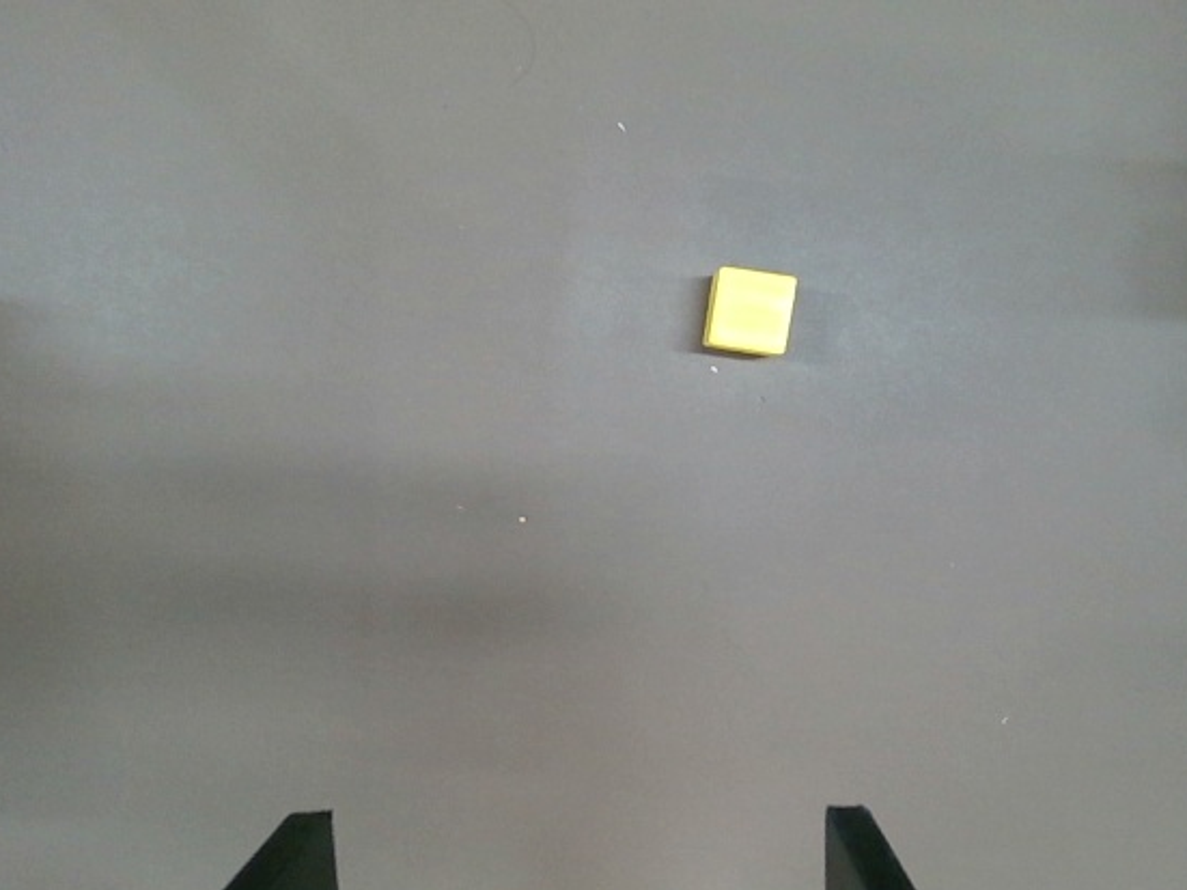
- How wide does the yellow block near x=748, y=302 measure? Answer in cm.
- Approximately 5.1 cm
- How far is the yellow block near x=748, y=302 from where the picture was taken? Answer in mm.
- Approximately 531 mm
